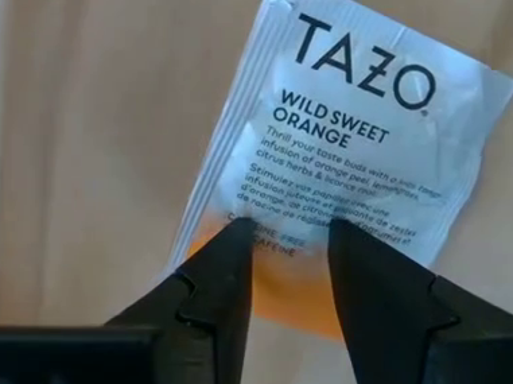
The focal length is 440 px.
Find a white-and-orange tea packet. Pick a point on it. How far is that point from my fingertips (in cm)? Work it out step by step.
Where the fingertips would meet: at (298, 242), depth ≈ 11.0 cm
White-and-orange tea packet: at (348, 121), depth ≈ 9.9 cm
Forward = object depth - fingertip depth = 9.9 - 11.0 = -1.1 cm
Right of the fingertips ≈ 1.0 cm
Down from the fingertips ≈ -2.9 cm
Distance = √(forward² + right² + down²) = √((-1.1)² + 1.0² + (-2.9)²) = 3.3 cm
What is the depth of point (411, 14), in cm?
9.2
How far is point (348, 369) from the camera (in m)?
0.130
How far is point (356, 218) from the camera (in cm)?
10.9
